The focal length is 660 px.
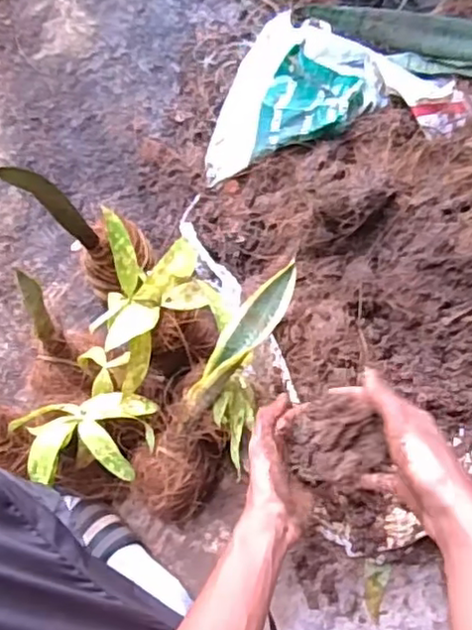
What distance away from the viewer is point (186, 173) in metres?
0.804

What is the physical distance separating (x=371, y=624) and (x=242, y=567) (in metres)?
0.275

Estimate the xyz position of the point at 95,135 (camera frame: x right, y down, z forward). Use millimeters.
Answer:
(-180, -226, 867)

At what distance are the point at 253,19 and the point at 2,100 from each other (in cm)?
34.0

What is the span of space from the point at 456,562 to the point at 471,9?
1.966 ft

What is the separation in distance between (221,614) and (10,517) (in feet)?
0.556

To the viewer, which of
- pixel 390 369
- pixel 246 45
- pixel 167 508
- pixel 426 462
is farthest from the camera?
pixel 246 45

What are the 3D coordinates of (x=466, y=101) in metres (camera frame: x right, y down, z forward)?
(0.253, -0.231, 0.766)

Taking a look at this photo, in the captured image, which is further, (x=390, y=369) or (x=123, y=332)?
(x=390, y=369)

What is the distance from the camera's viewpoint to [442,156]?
76.0 centimetres

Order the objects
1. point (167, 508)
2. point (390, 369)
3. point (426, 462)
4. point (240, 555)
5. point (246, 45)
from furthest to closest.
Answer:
1. point (246, 45)
2. point (390, 369)
3. point (167, 508)
4. point (240, 555)
5. point (426, 462)

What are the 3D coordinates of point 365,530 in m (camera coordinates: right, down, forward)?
(0.142, 0.237, 0.704)

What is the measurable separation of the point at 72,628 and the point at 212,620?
0.334ft

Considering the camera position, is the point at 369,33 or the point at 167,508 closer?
the point at 167,508

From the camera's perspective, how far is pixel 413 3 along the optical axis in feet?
2.548

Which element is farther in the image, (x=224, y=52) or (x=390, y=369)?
(x=224, y=52)

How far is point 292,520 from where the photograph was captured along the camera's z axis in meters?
0.558

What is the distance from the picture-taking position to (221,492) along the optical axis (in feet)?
2.440

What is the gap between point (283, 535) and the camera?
0.543 meters

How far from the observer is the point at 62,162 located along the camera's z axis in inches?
33.94

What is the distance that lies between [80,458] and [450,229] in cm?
44.5

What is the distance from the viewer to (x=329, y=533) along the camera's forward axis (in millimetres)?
704

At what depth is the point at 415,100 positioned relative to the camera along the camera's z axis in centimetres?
75.1
